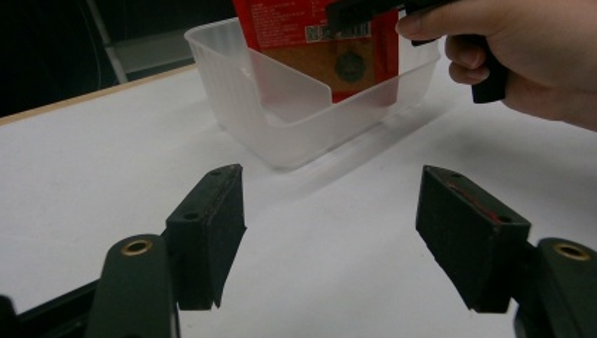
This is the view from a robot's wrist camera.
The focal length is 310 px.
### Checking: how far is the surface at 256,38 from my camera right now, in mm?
Roughly 299mm from the viewpoint.

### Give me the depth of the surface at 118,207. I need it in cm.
Roughly 24.2cm from the viewpoint.

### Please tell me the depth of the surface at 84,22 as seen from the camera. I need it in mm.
Looks like 1361mm.

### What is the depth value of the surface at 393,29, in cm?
Roughly 27.6cm.

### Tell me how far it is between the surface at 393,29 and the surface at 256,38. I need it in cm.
Roughly 12.7cm.

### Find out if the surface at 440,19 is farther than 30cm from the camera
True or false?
false

